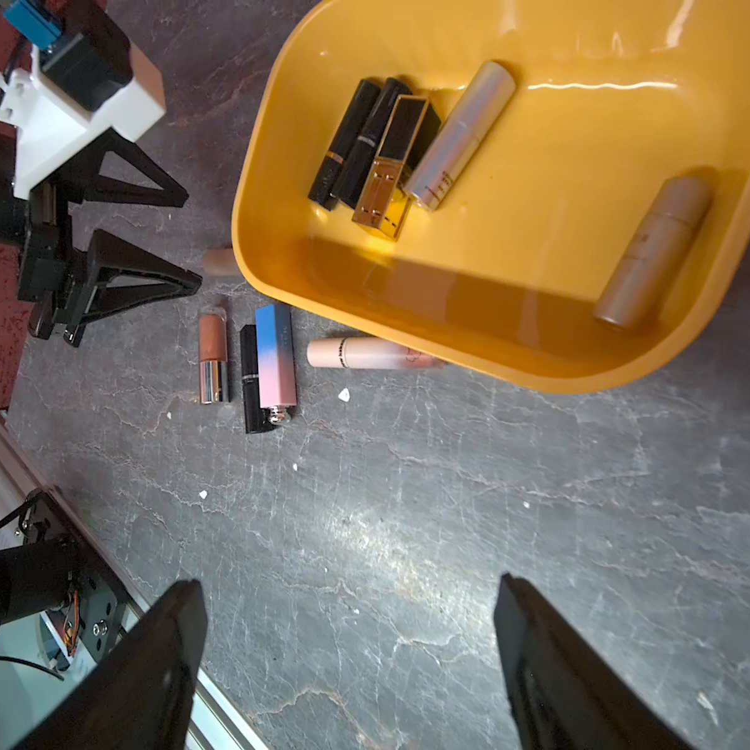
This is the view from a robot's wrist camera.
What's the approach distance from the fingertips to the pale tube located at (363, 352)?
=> That'd be 17.6 cm.
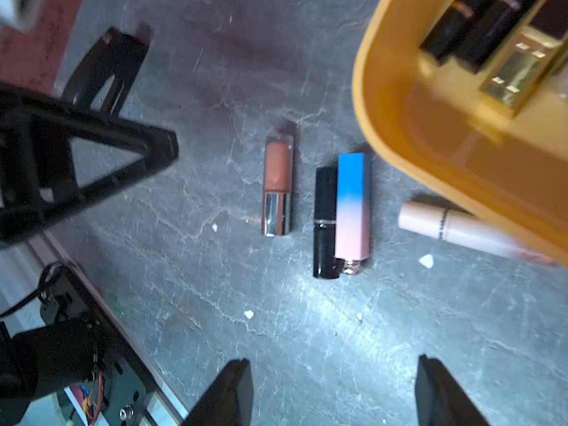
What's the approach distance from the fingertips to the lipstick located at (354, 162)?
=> That'd be 15.6 cm.
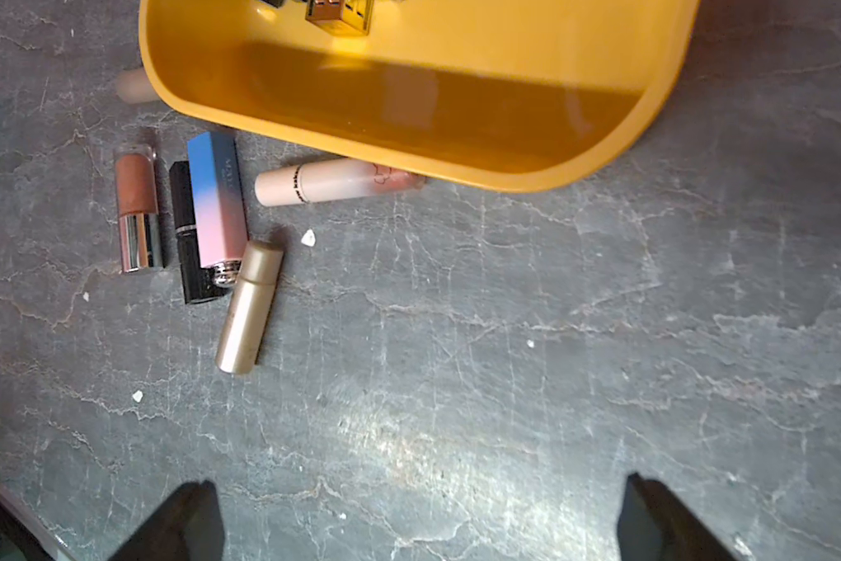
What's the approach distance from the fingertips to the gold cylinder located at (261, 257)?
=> That'd be 18.4 cm.
